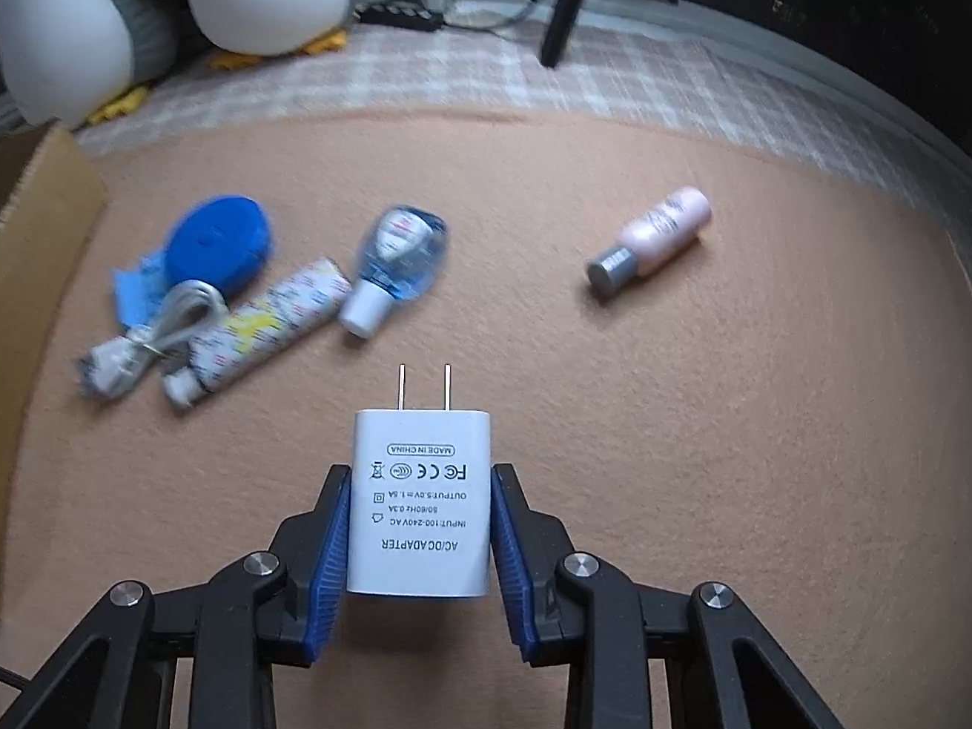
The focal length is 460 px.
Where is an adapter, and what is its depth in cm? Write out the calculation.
Location: (419, 525)
Opposite edges: (352, 477), (490, 483)
Apparent size = √((490 − 352)² + (483 − 477)²) = 138 px
Actual size ≈ 3.3 cm
Depth = focal length × actual size ÷ apparent size = 460 × 3.3 ÷ 138 = 11.0 cm
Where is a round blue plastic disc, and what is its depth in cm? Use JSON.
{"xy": [222, 244], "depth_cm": 17.4}
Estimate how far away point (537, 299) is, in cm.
17.5
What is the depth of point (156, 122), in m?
0.256
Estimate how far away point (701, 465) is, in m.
0.144
